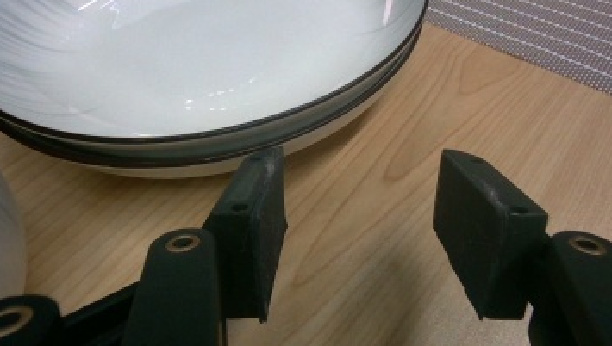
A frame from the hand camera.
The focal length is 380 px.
How far does the camera sit from the spot at pixel [76, 148]? Answer in a sentence.
The z-distance from the camera to the spot at pixel [76, 148] is 0.110 m.
What distance separates the spot at pixel [30, 198] from the spot at pixel [76, 148]? Answer in a sentence.
The spot at pixel [30, 198] and the spot at pixel [76, 148] sit about 0.053 m from each other.
what depth is the spot at pixel [30, 198] at
Answer in a sentence.
The z-distance from the camera to the spot at pixel [30, 198] is 0.144 m.
Is it the spot at pixel [466, 52] or the spot at pixel [37, 255] that's closer to the camera? Answer in a sentence.
In the comparison between the spot at pixel [466, 52] and the spot at pixel [37, 255], the closer to the camera is the spot at pixel [37, 255].
what depth is the spot at pixel [307, 80] at
Answer in a sentence.
Seen from the camera, the spot at pixel [307, 80] lies at a depth of 0.153 m.
